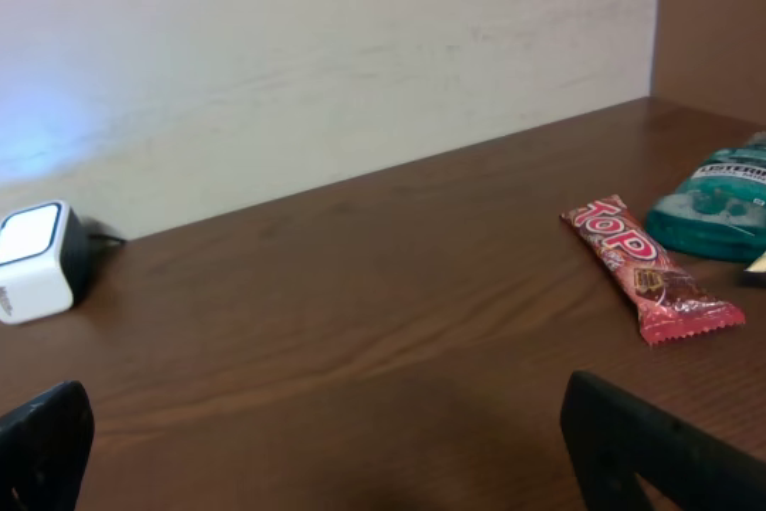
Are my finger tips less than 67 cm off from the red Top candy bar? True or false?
True
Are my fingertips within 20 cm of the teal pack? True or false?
False
